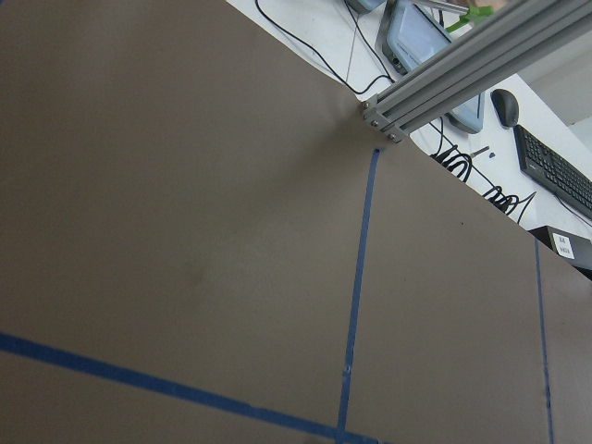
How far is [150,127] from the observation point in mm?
374

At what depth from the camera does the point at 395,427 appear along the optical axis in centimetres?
43.9

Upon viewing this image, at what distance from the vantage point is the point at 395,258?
1.705 feet

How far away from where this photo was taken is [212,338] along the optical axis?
0.35 meters

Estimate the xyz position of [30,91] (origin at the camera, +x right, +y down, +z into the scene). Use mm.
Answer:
(-200, -100, 322)

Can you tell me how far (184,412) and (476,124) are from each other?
86.1cm

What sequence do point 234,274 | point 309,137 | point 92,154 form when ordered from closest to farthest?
1. point 92,154
2. point 234,274
3. point 309,137

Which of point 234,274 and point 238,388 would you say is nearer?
point 238,388

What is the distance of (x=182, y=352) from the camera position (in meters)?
0.33

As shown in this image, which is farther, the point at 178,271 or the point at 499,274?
the point at 499,274

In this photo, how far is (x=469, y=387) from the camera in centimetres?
53.0

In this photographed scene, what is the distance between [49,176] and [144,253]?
88 mm

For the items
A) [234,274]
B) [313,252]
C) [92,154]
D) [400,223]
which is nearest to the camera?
[92,154]

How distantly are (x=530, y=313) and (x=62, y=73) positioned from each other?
70.1 centimetres

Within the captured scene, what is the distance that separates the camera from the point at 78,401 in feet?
0.91

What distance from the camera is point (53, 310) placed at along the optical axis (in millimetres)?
288

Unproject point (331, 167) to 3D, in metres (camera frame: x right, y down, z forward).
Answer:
(0.041, -0.066, 0.501)

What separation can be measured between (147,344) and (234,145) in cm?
20.4

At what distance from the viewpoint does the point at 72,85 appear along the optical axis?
344 mm

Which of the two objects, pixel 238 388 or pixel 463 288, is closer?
pixel 238 388

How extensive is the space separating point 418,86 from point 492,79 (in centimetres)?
7.8

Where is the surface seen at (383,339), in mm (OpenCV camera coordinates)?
(94, 124, 466)

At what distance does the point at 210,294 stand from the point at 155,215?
79 millimetres
